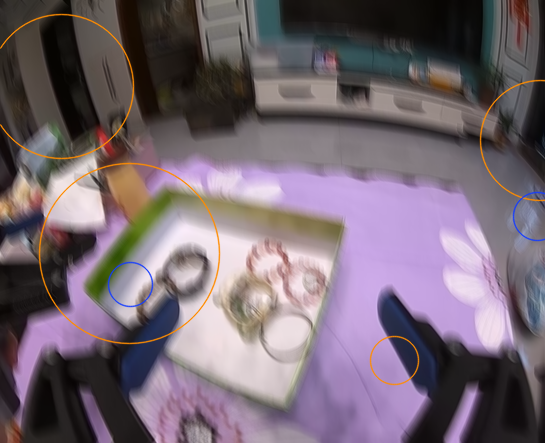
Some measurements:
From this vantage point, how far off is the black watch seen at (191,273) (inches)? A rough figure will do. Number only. 13
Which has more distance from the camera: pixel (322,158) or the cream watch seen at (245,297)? pixel (322,158)
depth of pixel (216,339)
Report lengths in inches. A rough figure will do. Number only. 10
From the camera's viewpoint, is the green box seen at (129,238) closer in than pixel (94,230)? Yes.
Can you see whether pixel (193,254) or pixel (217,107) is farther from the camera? pixel (217,107)
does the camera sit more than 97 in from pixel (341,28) No.
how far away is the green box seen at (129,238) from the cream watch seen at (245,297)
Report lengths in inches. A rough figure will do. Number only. 7
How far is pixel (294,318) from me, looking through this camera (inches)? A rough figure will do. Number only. 10
